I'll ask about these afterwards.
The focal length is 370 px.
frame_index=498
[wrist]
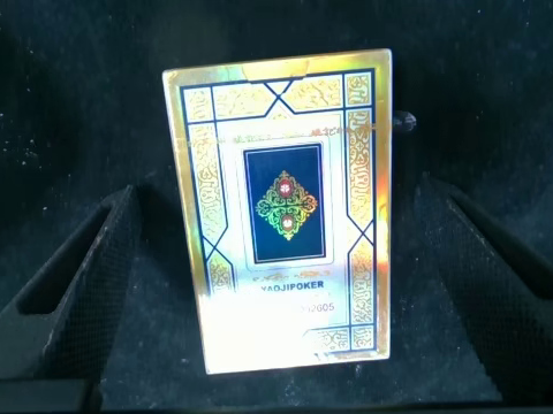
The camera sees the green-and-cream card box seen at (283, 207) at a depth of 101 mm.
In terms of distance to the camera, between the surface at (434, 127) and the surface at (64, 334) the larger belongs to the surface at (434, 127).
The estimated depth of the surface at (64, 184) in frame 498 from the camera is 109 mm.
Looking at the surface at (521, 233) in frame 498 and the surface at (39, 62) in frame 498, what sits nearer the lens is the surface at (39, 62) in frame 498.
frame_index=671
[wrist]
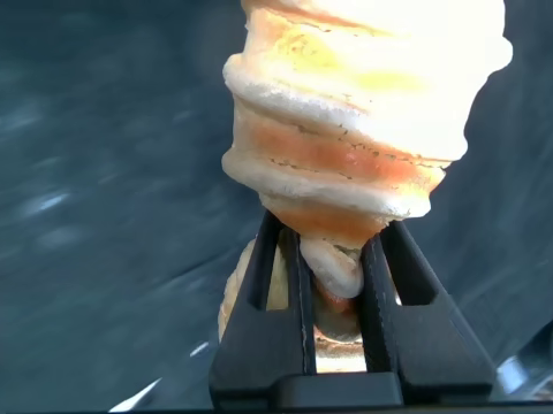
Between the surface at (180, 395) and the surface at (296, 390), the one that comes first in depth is the surface at (296, 390).
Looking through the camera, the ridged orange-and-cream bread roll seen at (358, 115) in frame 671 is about 66 mm away.
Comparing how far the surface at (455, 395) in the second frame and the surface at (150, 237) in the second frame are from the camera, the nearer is the surface at (455, 395) in the second frame.
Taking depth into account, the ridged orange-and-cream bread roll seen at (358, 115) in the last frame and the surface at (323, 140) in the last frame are 8 mm apart.
